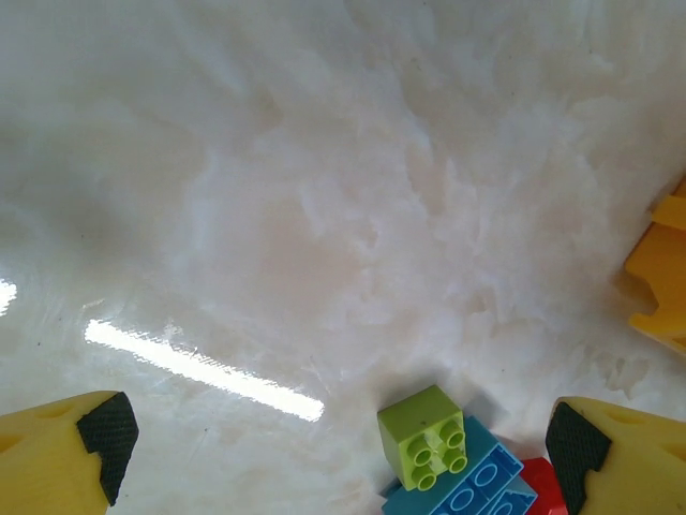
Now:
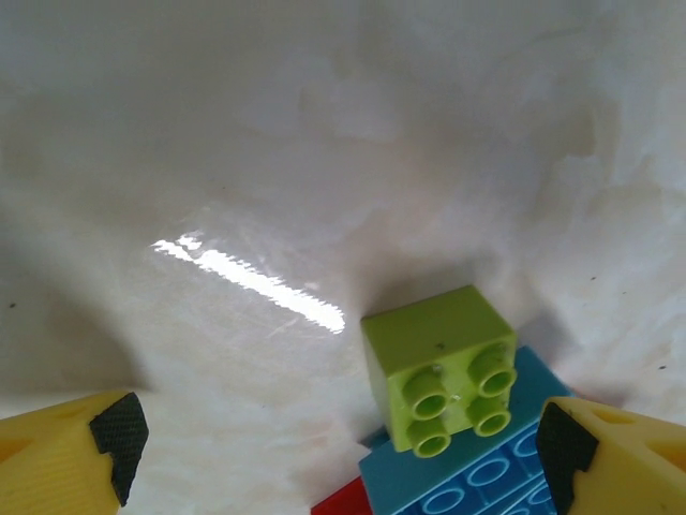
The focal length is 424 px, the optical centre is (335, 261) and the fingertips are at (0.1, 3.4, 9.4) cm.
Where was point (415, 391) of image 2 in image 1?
[413, 449]
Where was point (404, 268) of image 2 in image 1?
[398, 381]
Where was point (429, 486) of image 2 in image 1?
[427, 512]
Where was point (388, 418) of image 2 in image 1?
[400, 469]
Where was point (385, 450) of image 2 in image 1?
[397, 495]
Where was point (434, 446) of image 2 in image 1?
[428, 483]
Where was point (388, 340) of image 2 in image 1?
[394, 423]
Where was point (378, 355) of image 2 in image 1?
[391, 432]
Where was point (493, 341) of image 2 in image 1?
[451, 416]
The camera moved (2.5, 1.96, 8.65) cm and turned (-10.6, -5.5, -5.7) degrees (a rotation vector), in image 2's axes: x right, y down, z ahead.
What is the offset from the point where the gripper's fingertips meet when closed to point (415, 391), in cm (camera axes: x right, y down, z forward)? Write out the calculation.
Match in image 1: (413, 449)
Lens distortion: small
Corrected for the turn = (413, 449) rotated by (10.6, 5.5, 5.7) degrees = (435, 372)
Disparity in x = 435 - 415 = 20 px
Pixels from centre = 435 - 335 = 100 px
Depth = (focal length × move right - pixels from centre × move ahead) / disparity = (424 × 2.5 - 100 × 8.65) / 20 = (1060 - 865) / 20 = 195 / 20 = 9.8 cm
Right of the camera = (x - centre x) × depth / focal length = (415 - 335) × 9.8 / 424 = 1.8 cm
Down from the camera = (y - centre y) × depth / focal length = (391 - 261) × 9.8 / 424 = 3.0 cm
From the fingertips = (right, down, depth) - fingertips = (1.8, 3.0, 9.8) - (0.1, 3.4, 9.4) = (1.7, -0.4, 0.4) cm
If I closed now, would that point be between the fingertips? maybe
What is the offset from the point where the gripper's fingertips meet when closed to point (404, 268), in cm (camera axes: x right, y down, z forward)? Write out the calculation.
Match in image 1: (398, 381)
Lens distortion: small
Corrected for the turn = (398, 381) rotated by (10.6, 5.5, 5.7) degrees = (429, 309)
Disparity in y = 309 - 268 = 41 px
Pixels from centre = 309 - 261 = 48 px
Depth = (focal length × move down - pixels from centre × move ahead) / disparity = (424 × 1.96 - 48 × 8.65) / 41 = (831.04 - 415.2) / 41 = 415.84 / 41 = 10.1 cm
Right of the camera = (x - centre x) × depth / focal length = (404 - 335) × 10.1 / 424 = 1.6 cm
Down from the camera = (y - centre y) × depth / focal length = (268 - 261) × 10.1 / 424 = 0.2 cm
From the fingertips = (right, down, depth) - fingertips = (1.6, 0.2, 10.1) - (0.1, 3.4, 9.4) = (1.5, -3.2, 0.7) cm
If I closed now, would that point be between the fingertips? no
